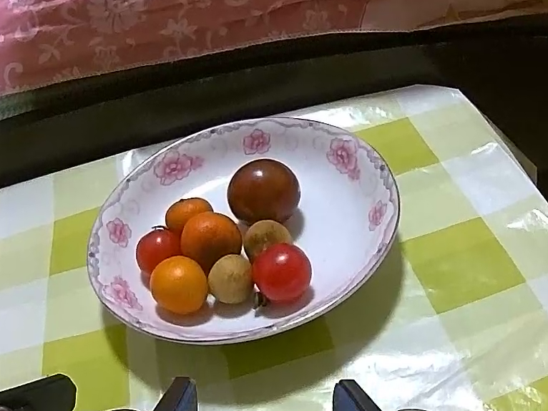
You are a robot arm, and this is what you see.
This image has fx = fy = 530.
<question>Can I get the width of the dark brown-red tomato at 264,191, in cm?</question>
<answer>4.4 centimetres, roughly.</answer>
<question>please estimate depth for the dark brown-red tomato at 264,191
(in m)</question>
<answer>It's roughly 0.306 metres from the lens.</answer>
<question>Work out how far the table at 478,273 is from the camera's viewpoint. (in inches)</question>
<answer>11.1 inches or so.</answer>
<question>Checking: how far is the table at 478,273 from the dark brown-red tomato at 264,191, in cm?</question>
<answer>roughly 13.2 centimetres</answer>
